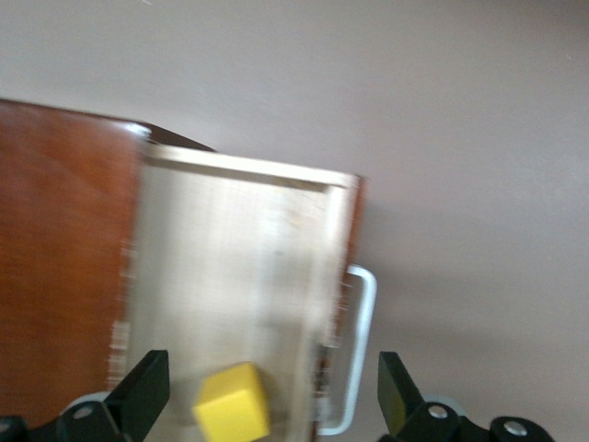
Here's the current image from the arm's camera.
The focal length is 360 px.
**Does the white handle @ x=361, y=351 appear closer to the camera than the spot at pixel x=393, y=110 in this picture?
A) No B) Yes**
B

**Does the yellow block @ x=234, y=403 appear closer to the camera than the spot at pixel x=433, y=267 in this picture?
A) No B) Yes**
B

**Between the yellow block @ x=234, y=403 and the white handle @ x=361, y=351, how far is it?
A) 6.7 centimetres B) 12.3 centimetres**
B

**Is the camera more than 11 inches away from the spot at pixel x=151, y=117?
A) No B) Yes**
B

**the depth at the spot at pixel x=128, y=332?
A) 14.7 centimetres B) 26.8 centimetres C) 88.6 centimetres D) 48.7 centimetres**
B

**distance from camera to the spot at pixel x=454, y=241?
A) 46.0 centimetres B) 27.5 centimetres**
A

